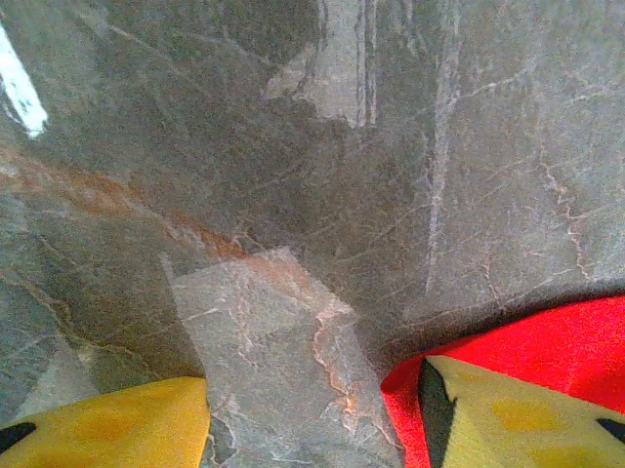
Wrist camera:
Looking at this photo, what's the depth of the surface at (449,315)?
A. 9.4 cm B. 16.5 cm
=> A
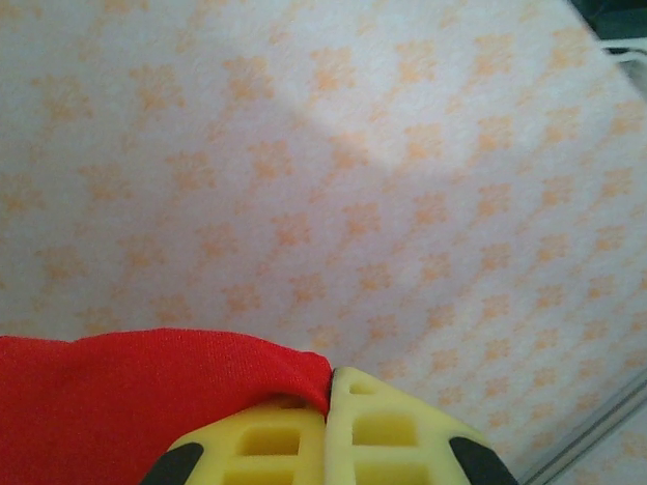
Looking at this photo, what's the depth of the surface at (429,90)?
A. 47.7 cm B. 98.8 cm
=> A
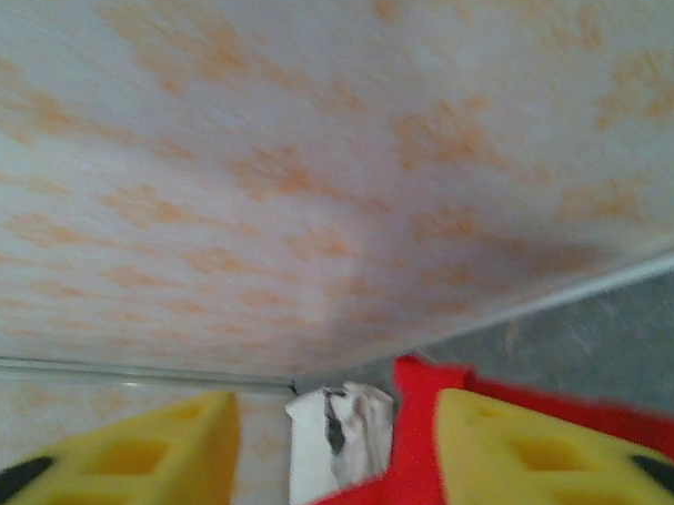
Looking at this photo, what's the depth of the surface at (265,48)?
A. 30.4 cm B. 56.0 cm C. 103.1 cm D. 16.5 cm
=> D
